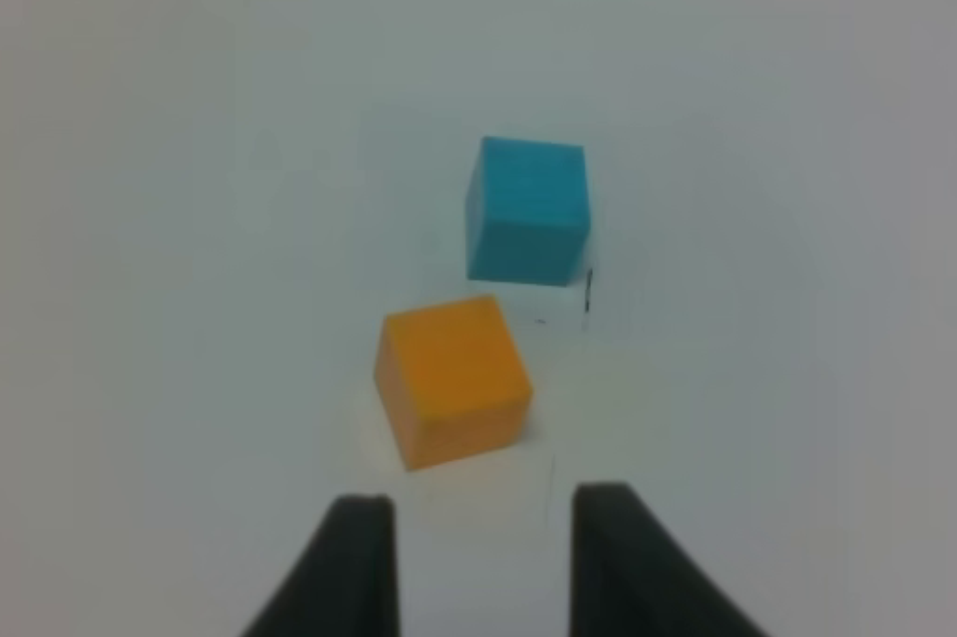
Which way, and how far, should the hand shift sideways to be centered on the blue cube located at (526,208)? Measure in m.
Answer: 0.033 m right.
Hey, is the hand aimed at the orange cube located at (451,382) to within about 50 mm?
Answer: No.
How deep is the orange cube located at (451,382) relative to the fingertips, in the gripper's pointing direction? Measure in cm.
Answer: 22.6 cm.
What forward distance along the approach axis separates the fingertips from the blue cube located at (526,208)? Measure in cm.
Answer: 29.3 cm.
